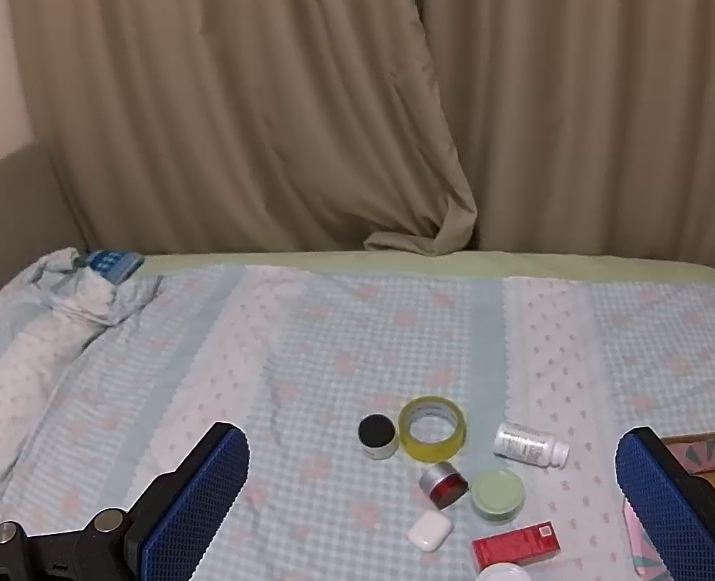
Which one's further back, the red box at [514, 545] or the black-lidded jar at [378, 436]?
black-lidded jar

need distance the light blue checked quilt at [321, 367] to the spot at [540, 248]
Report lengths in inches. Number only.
24.5

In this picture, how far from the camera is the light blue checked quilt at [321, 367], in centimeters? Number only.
78.7

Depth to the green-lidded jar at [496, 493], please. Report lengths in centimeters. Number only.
50.3

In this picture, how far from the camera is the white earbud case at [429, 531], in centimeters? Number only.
50.3

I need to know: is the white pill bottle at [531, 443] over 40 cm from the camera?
Yep.

